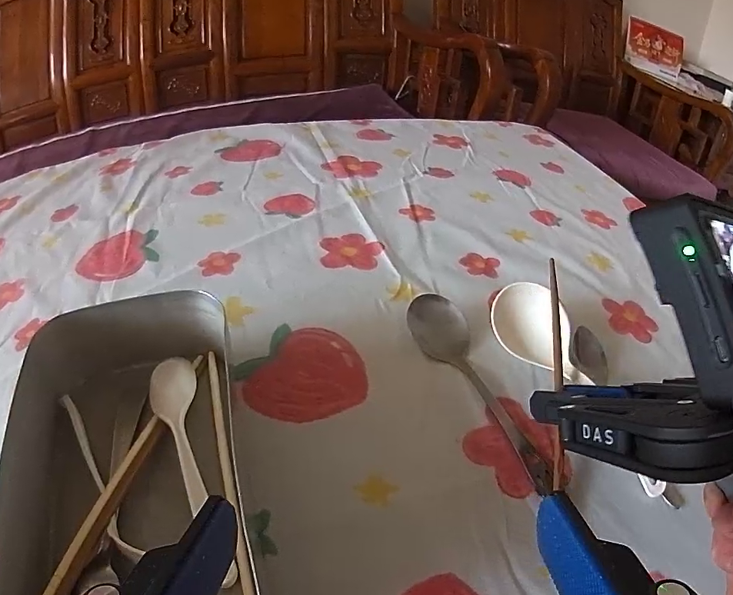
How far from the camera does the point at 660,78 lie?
1.295 meters

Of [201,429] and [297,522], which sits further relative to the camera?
[201,429]

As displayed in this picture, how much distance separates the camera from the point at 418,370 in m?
0.296

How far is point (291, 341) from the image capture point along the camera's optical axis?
0.309m

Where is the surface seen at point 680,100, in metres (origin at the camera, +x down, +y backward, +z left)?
(-0.650, -1.124, -0.928)

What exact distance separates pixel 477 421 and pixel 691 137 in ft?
4.532

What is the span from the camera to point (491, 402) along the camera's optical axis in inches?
10.78

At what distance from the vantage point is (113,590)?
0.067m

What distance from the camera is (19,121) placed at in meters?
0.990

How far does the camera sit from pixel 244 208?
45.0 centimetres

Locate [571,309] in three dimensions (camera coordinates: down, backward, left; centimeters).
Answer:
(0.6, -36.0, -16.6)

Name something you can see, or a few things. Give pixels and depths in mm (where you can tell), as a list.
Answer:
- metal tray (28, 392): 207 mm
- strawberry-print cloth (359, 223): 434 mm
- pale chopsticks (225, 461)

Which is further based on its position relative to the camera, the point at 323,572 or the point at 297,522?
the point at 297,522

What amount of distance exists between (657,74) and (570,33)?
404 millimetres

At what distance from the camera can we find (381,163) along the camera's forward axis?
55.2cm

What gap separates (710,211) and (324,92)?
118.0 centimetres

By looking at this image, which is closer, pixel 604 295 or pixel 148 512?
pixel 148 512

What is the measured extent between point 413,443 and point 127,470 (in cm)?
15.6
